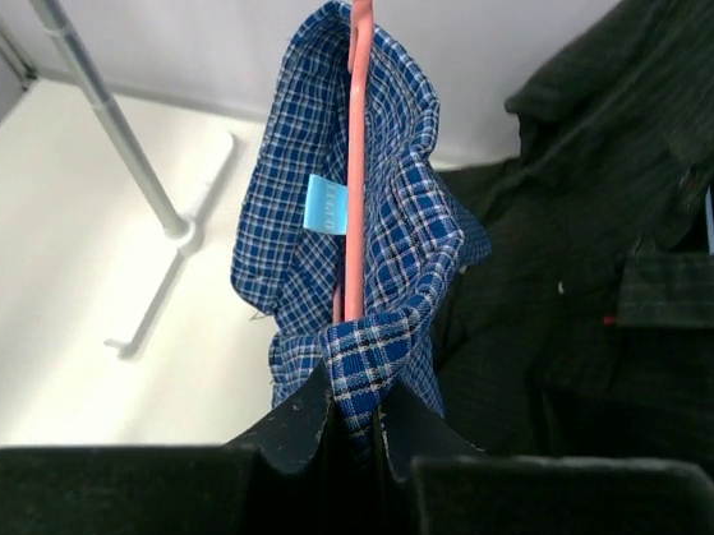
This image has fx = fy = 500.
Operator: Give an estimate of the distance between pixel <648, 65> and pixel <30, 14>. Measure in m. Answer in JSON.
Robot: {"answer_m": 0.898}
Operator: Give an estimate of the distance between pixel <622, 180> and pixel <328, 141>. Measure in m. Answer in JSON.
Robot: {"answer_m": 0.358}
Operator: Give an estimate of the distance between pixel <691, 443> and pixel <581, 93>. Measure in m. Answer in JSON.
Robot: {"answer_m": 0.352}
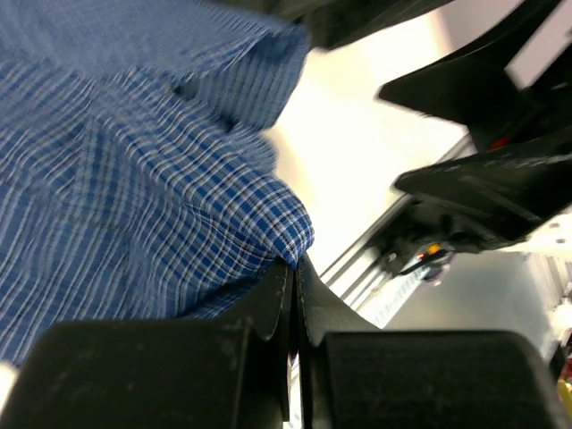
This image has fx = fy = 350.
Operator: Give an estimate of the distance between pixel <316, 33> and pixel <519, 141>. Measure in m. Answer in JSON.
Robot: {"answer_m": 0.286}
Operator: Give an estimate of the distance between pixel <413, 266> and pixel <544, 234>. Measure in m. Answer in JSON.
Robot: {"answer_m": 0.169}
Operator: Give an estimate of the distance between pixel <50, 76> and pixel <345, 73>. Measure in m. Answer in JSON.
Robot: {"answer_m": 0.337}
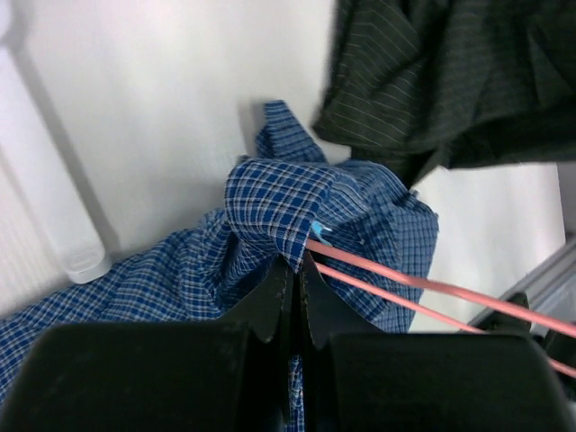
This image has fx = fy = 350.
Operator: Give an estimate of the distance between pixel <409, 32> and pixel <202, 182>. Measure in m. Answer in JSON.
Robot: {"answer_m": 0.280}
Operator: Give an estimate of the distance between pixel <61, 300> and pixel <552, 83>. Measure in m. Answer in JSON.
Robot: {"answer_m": 0.542}
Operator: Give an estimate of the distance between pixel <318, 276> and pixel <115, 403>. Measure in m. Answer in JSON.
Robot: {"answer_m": 0.088}
